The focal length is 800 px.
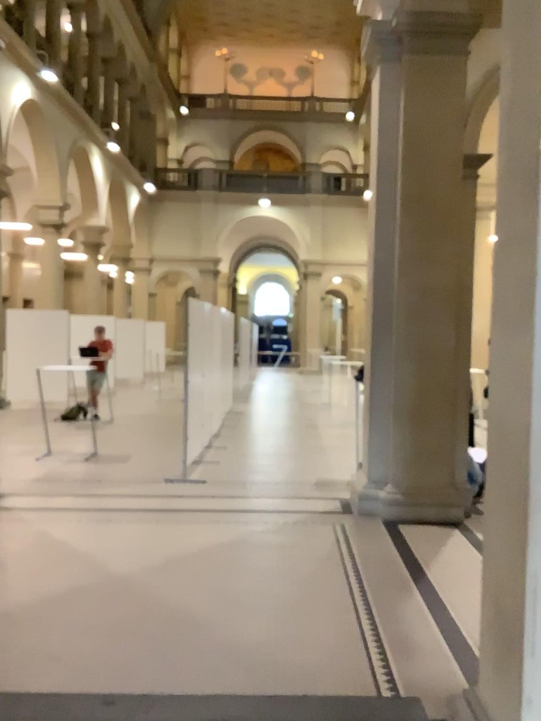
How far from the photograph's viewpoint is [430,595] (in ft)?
15.6

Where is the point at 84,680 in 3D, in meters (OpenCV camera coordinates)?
(-0.81, 1.40, 3.55)

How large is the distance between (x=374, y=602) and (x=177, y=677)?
4.73ft

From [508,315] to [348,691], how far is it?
6.08ft

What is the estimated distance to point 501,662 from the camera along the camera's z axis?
8.69 feet

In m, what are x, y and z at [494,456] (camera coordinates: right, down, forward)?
(0.80, 0.35, 2.85)

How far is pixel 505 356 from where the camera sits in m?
2.69

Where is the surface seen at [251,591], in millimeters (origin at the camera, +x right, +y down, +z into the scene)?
(-110, 1374, 4788)

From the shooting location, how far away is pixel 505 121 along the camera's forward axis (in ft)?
9.20

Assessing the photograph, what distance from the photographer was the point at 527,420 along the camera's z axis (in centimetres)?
238

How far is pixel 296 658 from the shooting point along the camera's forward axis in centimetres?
382

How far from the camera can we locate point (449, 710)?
3329 mm

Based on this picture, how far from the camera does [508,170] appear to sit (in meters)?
2.72

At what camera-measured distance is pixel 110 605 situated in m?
4.47
